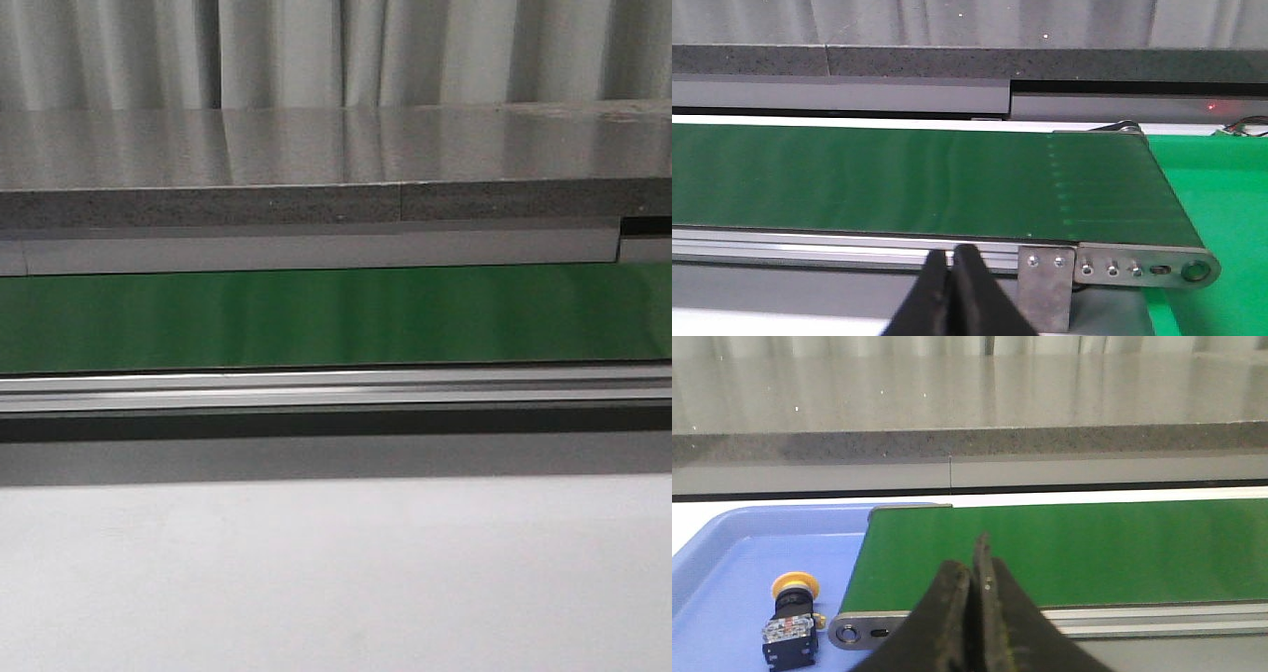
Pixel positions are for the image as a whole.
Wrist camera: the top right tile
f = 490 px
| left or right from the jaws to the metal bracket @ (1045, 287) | right |
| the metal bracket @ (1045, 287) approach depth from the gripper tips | 15.7 centimeters |
